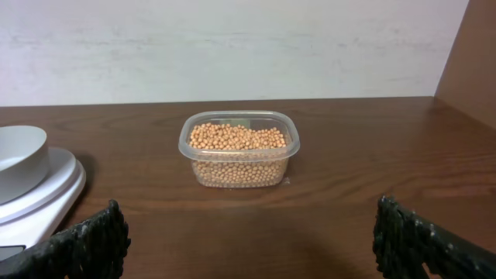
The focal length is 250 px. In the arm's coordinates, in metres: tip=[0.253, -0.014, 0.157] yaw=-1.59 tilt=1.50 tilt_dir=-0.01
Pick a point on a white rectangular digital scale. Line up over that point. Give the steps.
White rectangular digital scale: pixel (33, 213)
Where the gripper would land: below the image
Gap right in the image ~ -0.242 m
Gap up in the image ~ 0.134 m
Image right, in the arm's axes = (cos(yaw), sin(yaw)) = (cos(-1.59), sin(-1.59)) = (-0.019, -1.000)
Image up, in the arm's axes = (-sin(yaw), cos(yaw)) = (1.000, -0.019)
Move = gap right * image right + gap up * image up = -0.242 * (-0.019, -1.000) + 0.134 * (1.000, -0.019) = (0.139, 0.239) m
New position = tip + move = (0.253, -0.014) + (0.139, 0.239) = (0.392, 0.225) m
Distance to move = sqrt(0.139**2 + 0.239**2) = 0.276 m
Lined up before the move (within 0.02 m)? 0.276 >= 0.02, so no
